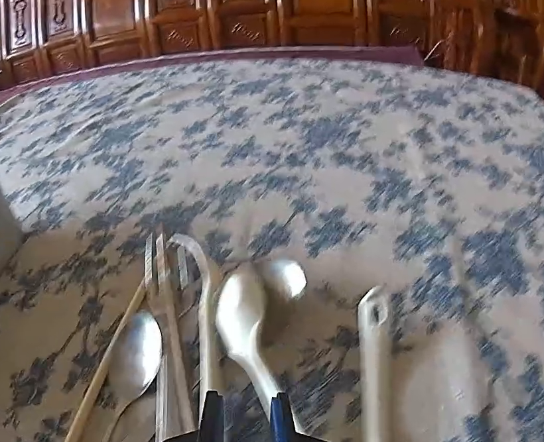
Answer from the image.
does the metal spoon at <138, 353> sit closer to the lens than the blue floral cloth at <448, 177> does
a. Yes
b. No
a
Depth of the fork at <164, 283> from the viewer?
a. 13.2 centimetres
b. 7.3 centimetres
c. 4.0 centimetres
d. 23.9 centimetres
d
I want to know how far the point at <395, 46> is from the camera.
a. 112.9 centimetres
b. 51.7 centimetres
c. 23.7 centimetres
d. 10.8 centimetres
a
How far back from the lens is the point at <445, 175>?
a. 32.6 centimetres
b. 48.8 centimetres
a
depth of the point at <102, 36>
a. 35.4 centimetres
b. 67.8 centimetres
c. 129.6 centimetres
c
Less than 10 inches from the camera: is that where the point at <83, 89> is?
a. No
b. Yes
a
